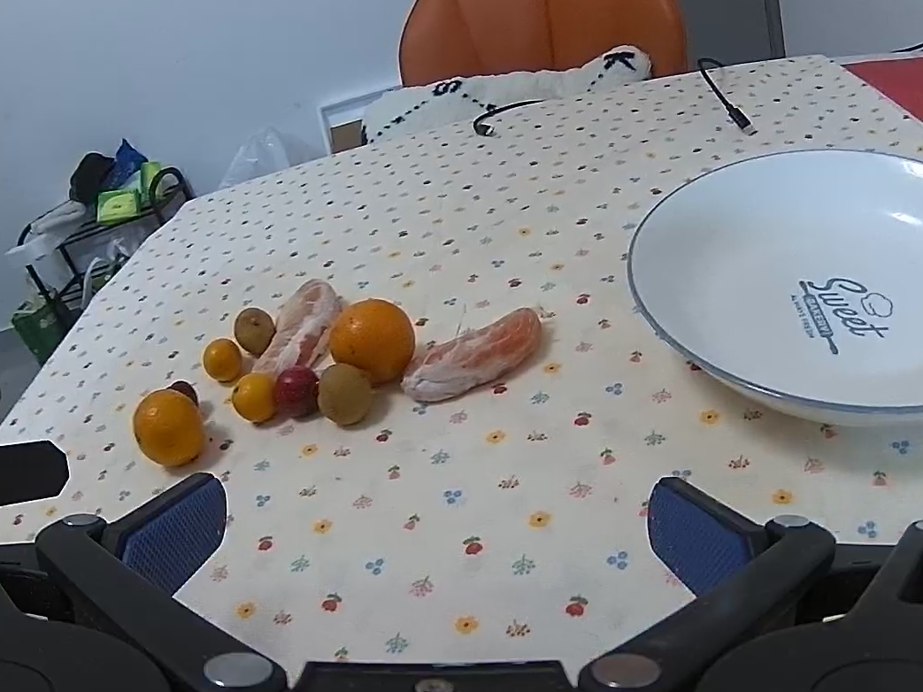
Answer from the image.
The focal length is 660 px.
Does the brown round fruit @ x=343, y=391 surpass 1.2 cm in width? Yes or no?
Answer:
Yes.
How far does the camera sit from the white bowl @ x=845, y=287, in cm? Just the number.
Answer:
27.5
